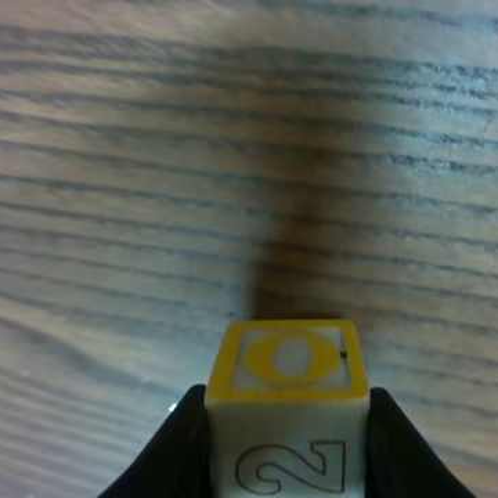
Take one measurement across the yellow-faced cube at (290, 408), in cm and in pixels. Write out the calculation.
True size ≈ 2.8 cm
Edge pixels: (208, 408), (367, 408)
Size in the image = 367 - 208 = 159 px
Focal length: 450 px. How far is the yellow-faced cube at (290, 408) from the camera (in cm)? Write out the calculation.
Distance from the camera = focal length * true size / size in the image = 450 * 2.8 / 159 = 7.9 cm
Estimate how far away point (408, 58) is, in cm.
10.1
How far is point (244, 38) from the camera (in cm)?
10.2
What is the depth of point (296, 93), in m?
0.104
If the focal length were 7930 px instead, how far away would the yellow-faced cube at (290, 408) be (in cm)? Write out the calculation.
Distance from the camera = focal length * true size / size in the image = 7930 * 2.8 / 159 = 139.6 cm
